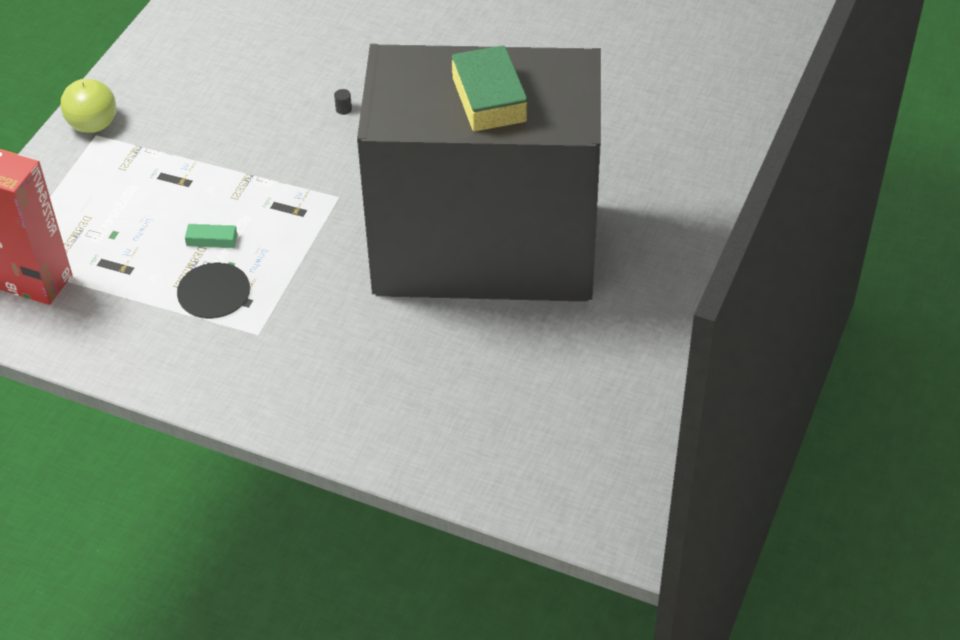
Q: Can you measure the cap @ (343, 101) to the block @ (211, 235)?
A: 1 ft.
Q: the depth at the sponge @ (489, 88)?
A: 7 ft.
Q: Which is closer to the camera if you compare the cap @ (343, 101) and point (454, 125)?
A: Point (454, 125).
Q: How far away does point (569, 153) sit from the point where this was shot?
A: 7 ft.
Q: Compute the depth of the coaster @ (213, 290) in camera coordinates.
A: 7 ft.
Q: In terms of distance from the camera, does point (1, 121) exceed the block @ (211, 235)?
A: Yes.
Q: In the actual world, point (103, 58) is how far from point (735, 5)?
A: 3 ft.
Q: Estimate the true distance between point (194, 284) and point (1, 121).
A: 5 ft.
